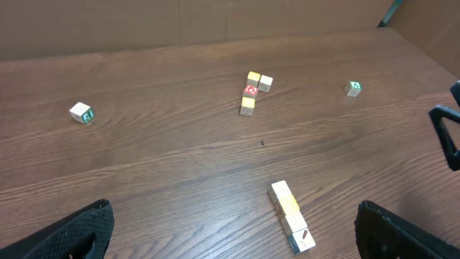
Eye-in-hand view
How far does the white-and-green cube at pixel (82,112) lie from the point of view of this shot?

Approximately 48 centimeters.

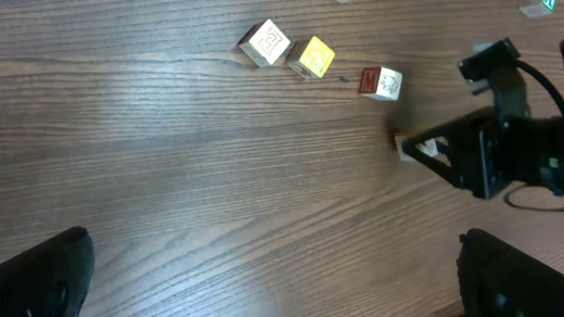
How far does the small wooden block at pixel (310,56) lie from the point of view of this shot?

Approximately 33 centimeters.

